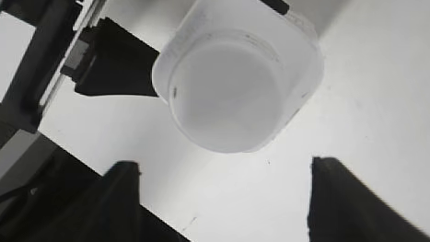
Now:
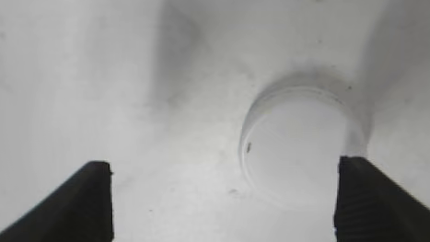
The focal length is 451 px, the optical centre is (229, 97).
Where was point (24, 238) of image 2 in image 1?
on the gripper
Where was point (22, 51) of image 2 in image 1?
out of view
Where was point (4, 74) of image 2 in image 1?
out of view
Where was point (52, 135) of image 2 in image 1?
out of view
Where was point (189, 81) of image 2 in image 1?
out of view
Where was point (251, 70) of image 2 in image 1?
out of view
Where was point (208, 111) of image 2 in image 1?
out of view
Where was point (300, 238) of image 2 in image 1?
out of view
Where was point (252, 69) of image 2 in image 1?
out of view
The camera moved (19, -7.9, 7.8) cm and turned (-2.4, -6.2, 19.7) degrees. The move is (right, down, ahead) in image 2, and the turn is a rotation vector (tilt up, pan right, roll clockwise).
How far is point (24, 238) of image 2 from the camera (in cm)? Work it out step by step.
Match in image 1: it moves with the camera, so can't triangulate
Depth ≈ 8.2 cm
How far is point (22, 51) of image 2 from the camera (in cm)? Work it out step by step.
Match in image 1: out of view, so can't triangulate
Depth ≈ 14.9 cm
